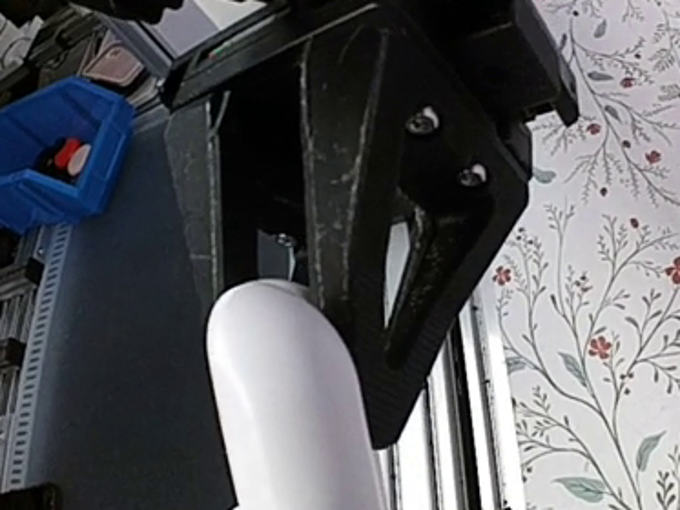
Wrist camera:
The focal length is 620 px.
Question: Let me know the depth of pixel (467, 166).
Answer: 13.4cm

Question: what is the distance from camera to pixel (30, 79) minus the distance to pixel (398, 128)
Answer: 102.3cm

Question: what depth is pixel (529, 445) at
Answer: 37.5cm

Question: What depth does the camera see pixel (82, 352) at?
Answer: 62.1cm

